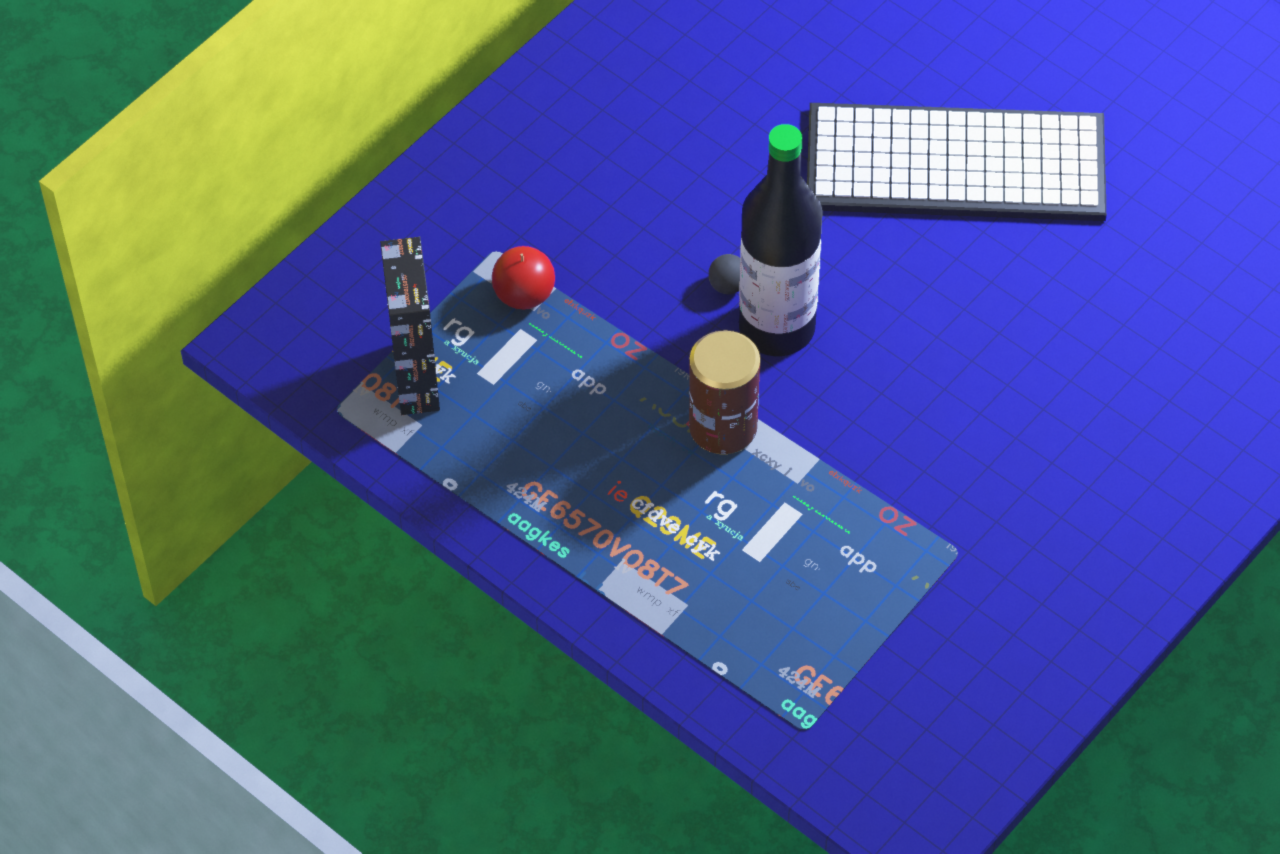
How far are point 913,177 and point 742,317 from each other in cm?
25.4

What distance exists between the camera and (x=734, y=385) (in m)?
3.266

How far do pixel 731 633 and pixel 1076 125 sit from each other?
68.6 cm

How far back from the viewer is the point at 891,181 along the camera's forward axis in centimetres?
352.9

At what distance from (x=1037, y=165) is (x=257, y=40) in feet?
2.606

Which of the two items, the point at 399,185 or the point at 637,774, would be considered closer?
the point at 399,185

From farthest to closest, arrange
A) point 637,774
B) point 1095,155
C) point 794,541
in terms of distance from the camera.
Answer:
point 637,774 → point 1095,155 → point 794,541

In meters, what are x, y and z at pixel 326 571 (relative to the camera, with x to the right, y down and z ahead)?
(-0.363, 0.167, 4.049)

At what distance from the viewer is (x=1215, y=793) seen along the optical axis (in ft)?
12.743

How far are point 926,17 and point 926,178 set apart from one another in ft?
0.736

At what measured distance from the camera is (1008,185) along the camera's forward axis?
3.521 metres

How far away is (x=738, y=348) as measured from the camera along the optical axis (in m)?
3.286

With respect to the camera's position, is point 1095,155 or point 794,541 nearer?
point 794,541

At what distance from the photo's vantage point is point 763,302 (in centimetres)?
335.9

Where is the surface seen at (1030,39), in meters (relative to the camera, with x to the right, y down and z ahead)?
(0.407, -0.404, 3.645)

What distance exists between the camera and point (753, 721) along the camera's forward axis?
321.0 cm

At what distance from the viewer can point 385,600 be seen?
4027mm

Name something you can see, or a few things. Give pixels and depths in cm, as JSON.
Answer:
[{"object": "ball", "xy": [725, 274], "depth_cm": 344.1}, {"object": "box", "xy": [410, 325], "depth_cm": 326.9}]
